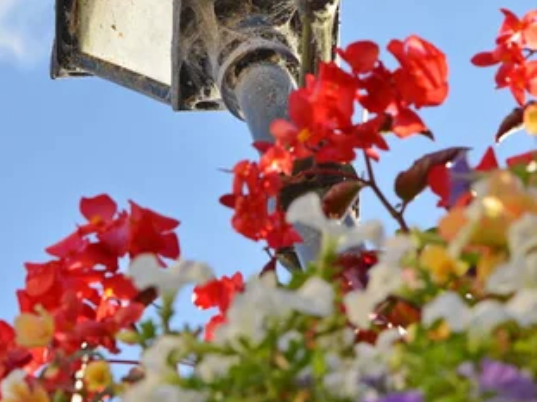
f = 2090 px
depth at the metal pole = 2.42 metres
the flower cluster near (335,131) depth from viewpoint = 1.73 metres
longest side of the flower cluster near (335,131) = 0.22 metres
